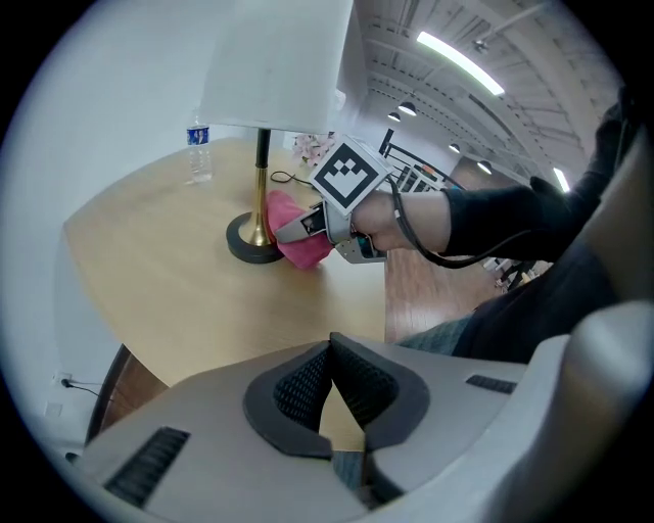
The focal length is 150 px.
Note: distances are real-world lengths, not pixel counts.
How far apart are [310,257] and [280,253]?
0.197 ft

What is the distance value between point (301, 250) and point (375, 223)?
5.04 inches

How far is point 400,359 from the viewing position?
0.069 metres

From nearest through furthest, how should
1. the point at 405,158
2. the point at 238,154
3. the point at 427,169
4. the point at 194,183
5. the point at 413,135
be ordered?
the point at 194,183
the point at 238,154
the point at 427,169
the point at 405,158
the point at 413,135

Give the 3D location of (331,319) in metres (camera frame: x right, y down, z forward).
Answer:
(0.005, 0.096, 0.237)

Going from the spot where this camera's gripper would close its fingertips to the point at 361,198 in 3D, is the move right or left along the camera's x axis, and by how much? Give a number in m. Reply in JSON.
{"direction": "right", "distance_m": 0.027}

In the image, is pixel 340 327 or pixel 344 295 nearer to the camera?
pixel 340 327

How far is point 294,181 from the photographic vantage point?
0.515 metres

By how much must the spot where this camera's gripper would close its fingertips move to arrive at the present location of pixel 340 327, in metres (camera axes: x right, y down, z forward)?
(0.012, 0.055, 0.122)

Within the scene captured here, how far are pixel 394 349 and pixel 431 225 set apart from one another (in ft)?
0.454

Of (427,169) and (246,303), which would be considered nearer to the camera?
(246,303)

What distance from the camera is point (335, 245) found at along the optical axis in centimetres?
22.7

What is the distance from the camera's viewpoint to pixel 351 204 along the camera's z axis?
0.162 m

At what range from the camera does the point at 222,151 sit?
56.1 centimetres

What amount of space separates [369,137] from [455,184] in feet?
9.315

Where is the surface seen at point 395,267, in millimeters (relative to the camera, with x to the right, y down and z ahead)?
(771, 87, 1668)

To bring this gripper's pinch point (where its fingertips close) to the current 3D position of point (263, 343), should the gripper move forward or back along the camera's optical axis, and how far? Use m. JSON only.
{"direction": "forward", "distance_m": 0.073}

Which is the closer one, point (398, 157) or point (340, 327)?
point (340, 327)

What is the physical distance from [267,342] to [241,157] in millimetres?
730

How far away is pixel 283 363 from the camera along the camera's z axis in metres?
0.073

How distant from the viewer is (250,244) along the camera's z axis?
25.4 cm

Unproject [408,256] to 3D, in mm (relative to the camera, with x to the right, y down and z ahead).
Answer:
(1042, -34, 1874)

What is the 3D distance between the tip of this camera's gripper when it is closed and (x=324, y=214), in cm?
13.2

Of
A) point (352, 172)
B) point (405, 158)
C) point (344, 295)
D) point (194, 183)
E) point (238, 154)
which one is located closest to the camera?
point (352, 172)

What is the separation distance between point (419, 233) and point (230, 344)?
27.2 cm

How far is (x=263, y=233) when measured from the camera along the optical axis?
261 millimetres

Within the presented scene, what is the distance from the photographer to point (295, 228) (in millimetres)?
221
